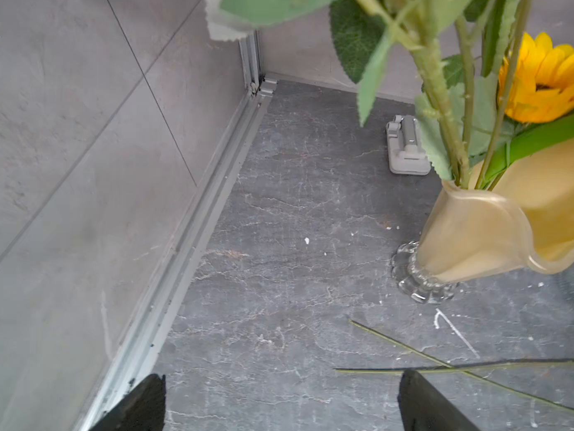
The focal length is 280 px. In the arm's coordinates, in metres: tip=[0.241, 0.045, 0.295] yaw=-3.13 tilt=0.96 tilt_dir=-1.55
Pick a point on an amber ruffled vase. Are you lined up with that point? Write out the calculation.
Amber ruffled vase: at (555, 219)
Spot straight below the gripper: (284, 392)
Error right in the image ≈ 0.234 m
Error up in the image ≈ 0.123 m
Image right, in the arm's axes = (cos(yaw), sin(yaw)) = (cos(-3.13), sin(-3.13)) = (-1.000, -0.012)
Image up, in the arm's axes = (-sin(yaw), cos(yaw)) = (0.012, -1.000)
Move = error right × image right + error up × image up = 0.234 × (-1.000, -0.012) + 0.123 × (0.012, -1.000) = (-0.233, -0.126) m
New position = tip + move = (0.241, 0.045) + (-0.233, -0.126) = (0.008, -0.081) m
Length of the move = √((-0.233)² + (-0.126)²) = 0.265 m
Lined up (within 0.02 m)? 0.265 ≥ 0.02, so no
